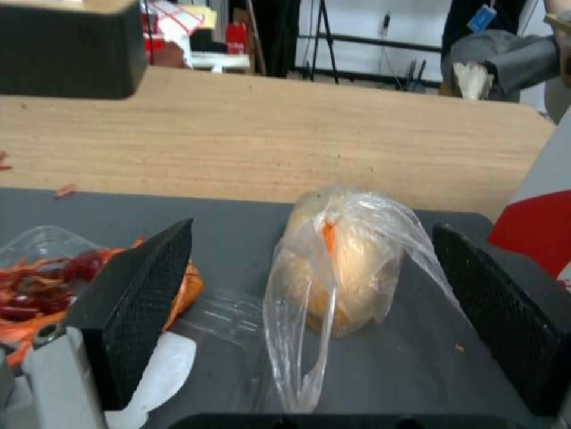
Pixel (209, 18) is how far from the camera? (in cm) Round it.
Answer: 92 cm
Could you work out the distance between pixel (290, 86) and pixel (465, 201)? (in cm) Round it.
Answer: 28 cm
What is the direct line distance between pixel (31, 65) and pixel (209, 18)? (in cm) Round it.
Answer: 68 cm
